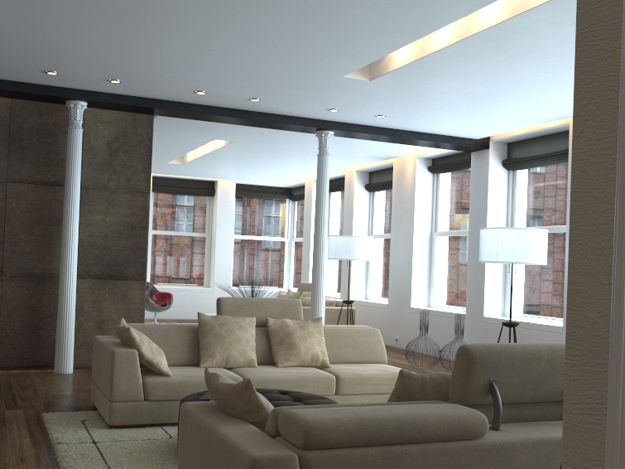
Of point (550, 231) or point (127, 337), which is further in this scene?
point (550, 231)

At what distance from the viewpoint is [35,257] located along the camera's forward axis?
785 cm

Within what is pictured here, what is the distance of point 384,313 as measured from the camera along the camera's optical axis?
39.6 feet

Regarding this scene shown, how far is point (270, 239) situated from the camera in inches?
652

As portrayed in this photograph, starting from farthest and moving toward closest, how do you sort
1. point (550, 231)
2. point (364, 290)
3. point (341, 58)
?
point (364, 290) > point (550, 231) > point (341, 58)

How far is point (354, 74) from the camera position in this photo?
687 cm

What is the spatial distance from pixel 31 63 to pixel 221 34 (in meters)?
2.15

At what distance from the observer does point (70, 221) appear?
25.3 ft

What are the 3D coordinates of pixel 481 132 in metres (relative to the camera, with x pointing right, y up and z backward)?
(2.10, 1.27, -9.24)

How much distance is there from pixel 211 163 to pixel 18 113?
546 cm

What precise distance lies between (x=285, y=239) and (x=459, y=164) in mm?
6619

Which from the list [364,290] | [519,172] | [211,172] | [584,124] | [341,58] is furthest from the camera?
[211,172]

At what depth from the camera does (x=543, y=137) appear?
9309mm

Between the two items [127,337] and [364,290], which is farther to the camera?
[364,290]

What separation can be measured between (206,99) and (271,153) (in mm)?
3735

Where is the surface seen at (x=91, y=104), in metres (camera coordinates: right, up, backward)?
(-2.40, 1.41, -7.93)

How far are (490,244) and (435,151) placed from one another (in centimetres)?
352

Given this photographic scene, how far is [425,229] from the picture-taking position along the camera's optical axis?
37.7ft

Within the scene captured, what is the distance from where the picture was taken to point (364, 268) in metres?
13.4

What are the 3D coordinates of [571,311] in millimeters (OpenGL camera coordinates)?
(521, -156, -1493)

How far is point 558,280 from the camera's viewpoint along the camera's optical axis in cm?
900

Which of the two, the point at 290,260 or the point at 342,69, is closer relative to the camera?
the point at 342,69

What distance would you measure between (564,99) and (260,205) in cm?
990
